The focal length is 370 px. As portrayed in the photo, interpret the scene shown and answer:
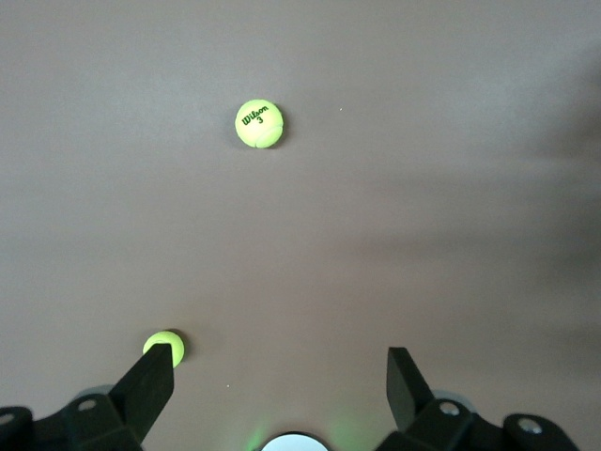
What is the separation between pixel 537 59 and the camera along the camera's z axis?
524mm

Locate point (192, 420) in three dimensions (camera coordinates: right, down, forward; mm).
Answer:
(-217, 371, 703)

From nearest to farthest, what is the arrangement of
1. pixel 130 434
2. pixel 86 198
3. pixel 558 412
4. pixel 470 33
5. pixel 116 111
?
pixel 130 434
pixel 470 33
pixel 116 111
pixel 86 198
pixel 558 412

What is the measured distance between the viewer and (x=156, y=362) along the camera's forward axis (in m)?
0.136

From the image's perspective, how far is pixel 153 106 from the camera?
22.23 inches

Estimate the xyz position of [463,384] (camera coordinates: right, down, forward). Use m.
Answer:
(0.291, 0.282, 0.656)

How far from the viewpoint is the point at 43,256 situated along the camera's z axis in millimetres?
634

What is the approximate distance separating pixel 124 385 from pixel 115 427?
0.094 ft

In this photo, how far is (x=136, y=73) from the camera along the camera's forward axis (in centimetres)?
55.4

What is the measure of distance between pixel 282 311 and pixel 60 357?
43.6cm

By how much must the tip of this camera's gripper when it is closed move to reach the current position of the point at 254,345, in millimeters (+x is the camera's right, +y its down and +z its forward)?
(-79, 147, 493)

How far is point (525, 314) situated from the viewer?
0.618 meters

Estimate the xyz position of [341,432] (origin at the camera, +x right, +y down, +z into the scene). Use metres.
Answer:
(0.073, 0.390, 0.694)

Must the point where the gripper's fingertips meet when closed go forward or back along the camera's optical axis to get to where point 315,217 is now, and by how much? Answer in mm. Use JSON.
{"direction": "forward", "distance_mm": 431}

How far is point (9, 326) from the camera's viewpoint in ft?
2.200

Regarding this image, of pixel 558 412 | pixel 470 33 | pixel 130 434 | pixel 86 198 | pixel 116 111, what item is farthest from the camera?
pixel 558 412

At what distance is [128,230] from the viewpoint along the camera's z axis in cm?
61.6

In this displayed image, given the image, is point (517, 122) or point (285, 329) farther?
point (285, 329)

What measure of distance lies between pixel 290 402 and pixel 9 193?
0.615 m

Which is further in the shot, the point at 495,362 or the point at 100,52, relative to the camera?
the point at 495,362

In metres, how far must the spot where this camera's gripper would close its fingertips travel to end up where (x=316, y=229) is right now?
0.441

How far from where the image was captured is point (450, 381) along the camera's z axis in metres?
0.656

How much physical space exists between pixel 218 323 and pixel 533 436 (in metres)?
0.608

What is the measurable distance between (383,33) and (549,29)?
9.23 inches

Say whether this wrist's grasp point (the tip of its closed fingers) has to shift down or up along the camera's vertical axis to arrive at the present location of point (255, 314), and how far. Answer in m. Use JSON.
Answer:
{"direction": "down", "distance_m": 0.087}

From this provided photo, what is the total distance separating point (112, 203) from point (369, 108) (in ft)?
1.463
